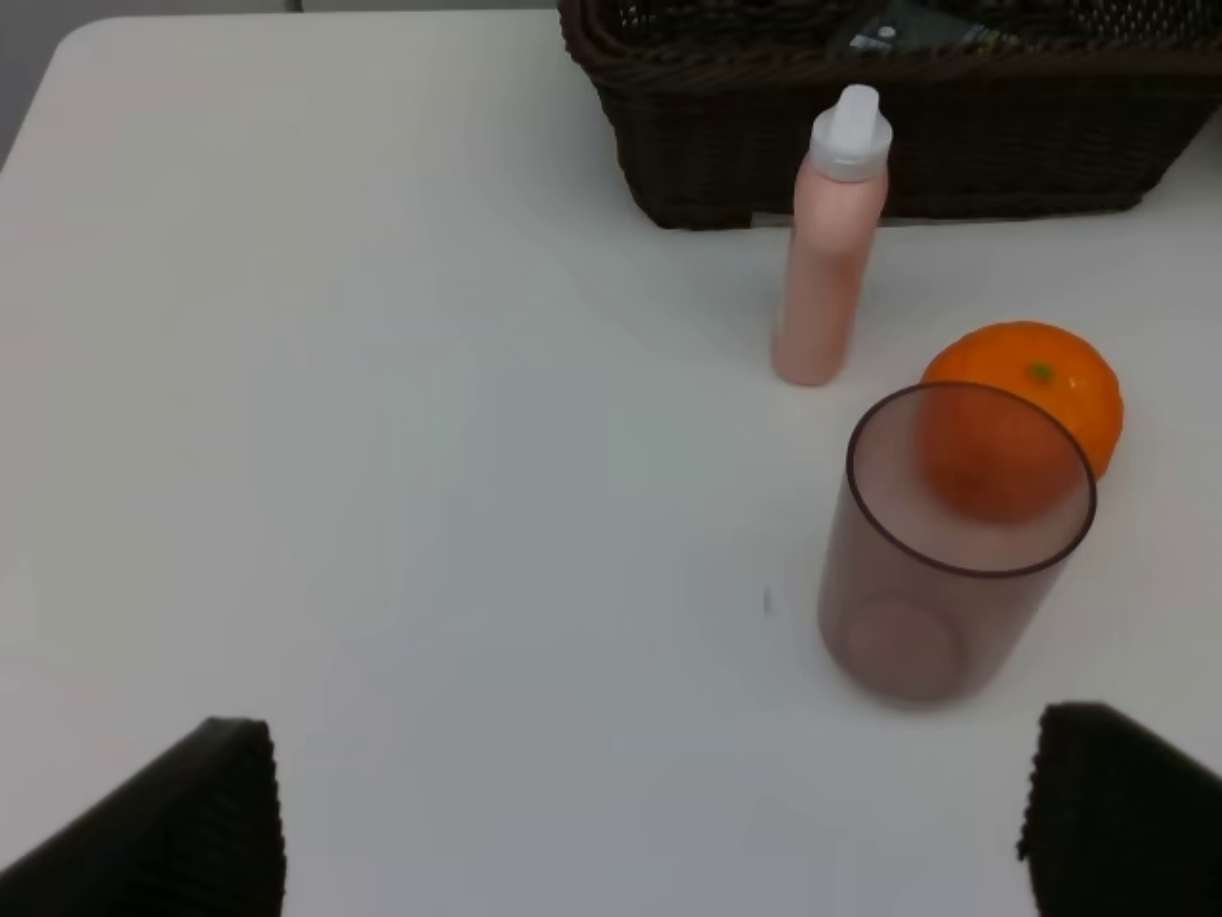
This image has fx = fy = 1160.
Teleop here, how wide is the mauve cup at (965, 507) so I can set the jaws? 2.5 inches
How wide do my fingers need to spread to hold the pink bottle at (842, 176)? 1.1 inches
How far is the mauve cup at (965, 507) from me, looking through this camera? 14.9 inches
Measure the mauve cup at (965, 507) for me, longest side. 4.1 inches
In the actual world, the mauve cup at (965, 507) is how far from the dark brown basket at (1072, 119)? 7.9 inches
